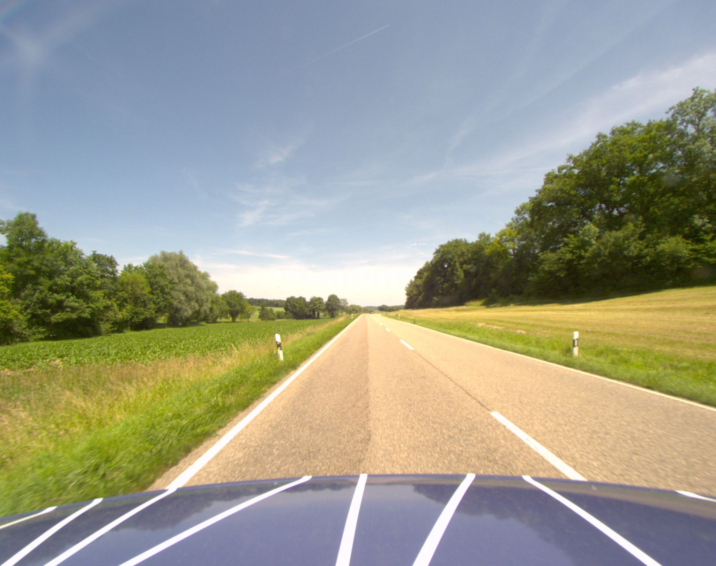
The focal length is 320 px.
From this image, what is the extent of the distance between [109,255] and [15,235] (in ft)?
67.0

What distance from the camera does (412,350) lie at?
1274cm

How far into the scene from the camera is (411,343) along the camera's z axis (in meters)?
15.3

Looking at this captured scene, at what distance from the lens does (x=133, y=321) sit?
238ft

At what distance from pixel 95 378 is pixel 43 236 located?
51.4 metres

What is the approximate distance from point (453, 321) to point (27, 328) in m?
57.1

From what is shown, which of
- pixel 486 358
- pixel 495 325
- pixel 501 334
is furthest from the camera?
pixel 495 325

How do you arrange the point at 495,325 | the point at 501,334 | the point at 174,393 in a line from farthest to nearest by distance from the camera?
the point at 495,325 > the point at 501,334 > the point at 174,393

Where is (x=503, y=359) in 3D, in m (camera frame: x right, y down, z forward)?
(5.01, 2.61, 10.38)

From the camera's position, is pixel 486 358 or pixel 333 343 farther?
pixel 333 343

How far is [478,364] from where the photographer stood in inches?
367

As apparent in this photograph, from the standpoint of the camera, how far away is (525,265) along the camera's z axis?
66301mm

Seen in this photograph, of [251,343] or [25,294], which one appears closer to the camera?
[251,343]

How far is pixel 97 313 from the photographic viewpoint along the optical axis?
54668mm

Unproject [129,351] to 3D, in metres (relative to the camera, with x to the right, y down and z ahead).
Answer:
(-17.10, 5.24, 24.16)

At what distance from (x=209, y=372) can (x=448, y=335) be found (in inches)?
570

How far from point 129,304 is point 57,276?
86.8 ft

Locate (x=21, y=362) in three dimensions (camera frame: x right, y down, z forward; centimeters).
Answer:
(-2387, 577, 2293)

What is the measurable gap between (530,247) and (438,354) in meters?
62.8

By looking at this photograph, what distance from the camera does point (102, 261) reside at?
64629mm

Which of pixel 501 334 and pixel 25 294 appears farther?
pixel 25 294

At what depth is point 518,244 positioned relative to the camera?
76549mm

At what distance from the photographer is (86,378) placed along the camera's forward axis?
11.7 meters
